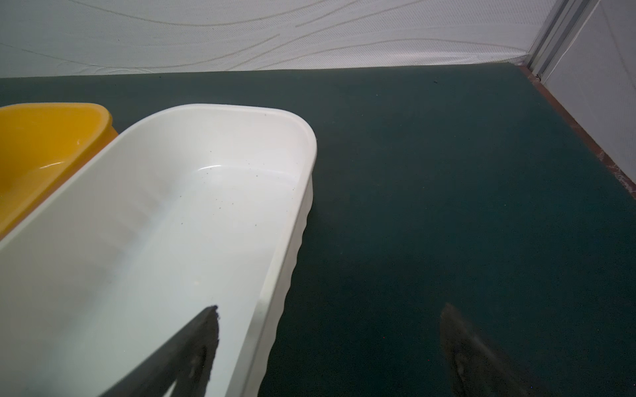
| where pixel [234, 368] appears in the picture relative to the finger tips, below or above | below |
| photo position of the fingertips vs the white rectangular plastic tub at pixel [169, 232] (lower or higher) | lower |
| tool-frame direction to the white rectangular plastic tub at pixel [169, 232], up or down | down |
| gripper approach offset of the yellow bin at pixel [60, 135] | 18.9 cm |
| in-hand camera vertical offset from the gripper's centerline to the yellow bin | up 3.0 cm |
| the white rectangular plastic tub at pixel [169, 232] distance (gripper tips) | 17.4 cm |
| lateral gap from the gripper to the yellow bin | left 30.1 cm |
